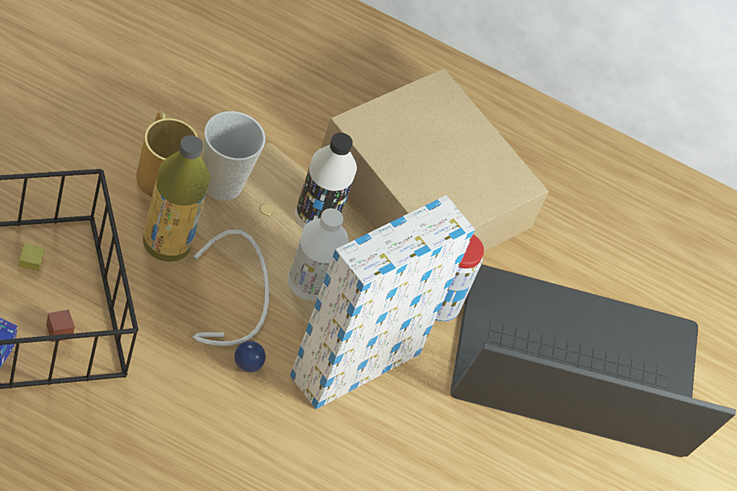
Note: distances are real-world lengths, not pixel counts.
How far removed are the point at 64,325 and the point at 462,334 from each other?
1.834 feet

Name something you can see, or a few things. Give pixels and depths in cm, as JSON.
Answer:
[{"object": "cup", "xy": [231, 152], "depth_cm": 317.2}]

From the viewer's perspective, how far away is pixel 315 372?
2953 millimetres

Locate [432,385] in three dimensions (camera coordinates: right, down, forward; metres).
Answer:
(0.088, 0.193, 3.061)

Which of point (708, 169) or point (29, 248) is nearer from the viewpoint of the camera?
point (29, 248)

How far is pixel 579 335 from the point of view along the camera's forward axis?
315.1cm

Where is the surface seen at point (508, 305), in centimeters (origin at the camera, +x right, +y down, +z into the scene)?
(19.9, 8.6, 315.4)

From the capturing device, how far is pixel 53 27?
10.772ft

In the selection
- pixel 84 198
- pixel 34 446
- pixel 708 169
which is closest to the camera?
pixel 34 446

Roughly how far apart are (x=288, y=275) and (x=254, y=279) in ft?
0.160

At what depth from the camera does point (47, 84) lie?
10.558 feet

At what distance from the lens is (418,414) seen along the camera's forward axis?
9.935 ft

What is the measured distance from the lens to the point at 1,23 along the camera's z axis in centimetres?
326.6

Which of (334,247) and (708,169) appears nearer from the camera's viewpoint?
(334,247)

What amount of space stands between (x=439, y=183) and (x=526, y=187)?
12.9 centimetres

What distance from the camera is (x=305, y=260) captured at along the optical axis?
3.034 metres

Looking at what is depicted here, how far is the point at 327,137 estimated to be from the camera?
3208 millimetres

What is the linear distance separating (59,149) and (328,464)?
61.1 centimetres
